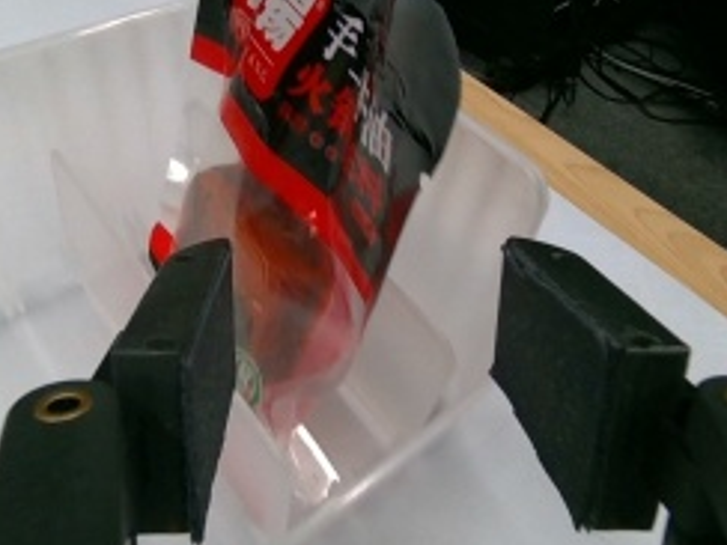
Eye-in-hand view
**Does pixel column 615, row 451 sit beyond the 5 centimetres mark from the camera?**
Yep

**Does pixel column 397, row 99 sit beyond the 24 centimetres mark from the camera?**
Nope

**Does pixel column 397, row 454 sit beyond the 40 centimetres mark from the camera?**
Nope

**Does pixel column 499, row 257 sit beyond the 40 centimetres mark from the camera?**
Nope

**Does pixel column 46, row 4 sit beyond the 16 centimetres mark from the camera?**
Yep

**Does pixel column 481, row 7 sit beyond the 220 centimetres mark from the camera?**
Nope

